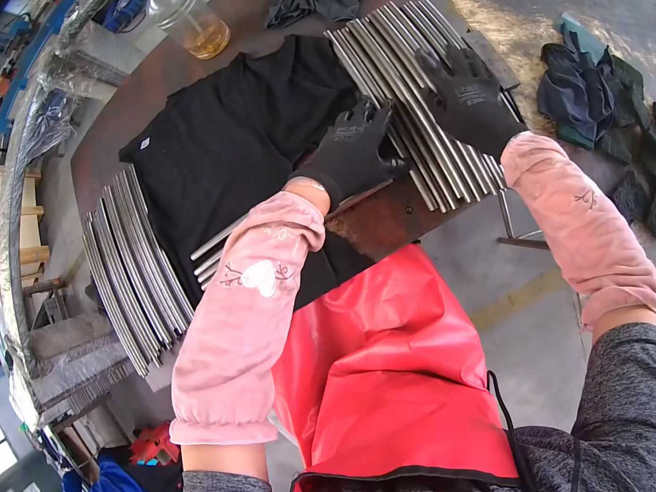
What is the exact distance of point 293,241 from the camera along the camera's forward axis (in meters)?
0.276

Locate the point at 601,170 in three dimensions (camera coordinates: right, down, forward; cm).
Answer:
(44.0, -13.6, 31.7)

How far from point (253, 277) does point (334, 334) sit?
336mm

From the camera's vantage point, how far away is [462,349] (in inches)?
16.11

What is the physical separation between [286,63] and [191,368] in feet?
1.470

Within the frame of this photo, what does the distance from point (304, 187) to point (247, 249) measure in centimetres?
8.6

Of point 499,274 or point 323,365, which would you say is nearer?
point 323,365

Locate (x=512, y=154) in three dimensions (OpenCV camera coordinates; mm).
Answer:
(193, -103, 262)

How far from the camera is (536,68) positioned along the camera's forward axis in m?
0.332

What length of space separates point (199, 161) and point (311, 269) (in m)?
0.279

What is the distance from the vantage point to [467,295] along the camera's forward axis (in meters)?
1.046

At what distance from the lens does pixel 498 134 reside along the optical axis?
286 millimetres

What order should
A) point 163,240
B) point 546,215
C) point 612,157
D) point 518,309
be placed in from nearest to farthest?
point 546,215 → point 612,157 → point 163,240 → point 518,309

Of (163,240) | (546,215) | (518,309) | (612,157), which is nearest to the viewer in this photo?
(546,215)

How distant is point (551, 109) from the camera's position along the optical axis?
0.319 meters

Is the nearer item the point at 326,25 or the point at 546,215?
the point at 546,215

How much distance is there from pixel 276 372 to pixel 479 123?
49.9 cm

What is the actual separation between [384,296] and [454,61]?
1.308ft

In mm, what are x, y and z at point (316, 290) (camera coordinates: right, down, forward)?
(-18, 65, 437)

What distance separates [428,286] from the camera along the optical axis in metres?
0.460

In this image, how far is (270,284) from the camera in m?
0.262

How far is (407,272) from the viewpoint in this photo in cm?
49.0

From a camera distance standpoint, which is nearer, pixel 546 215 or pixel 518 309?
pixel 546 215
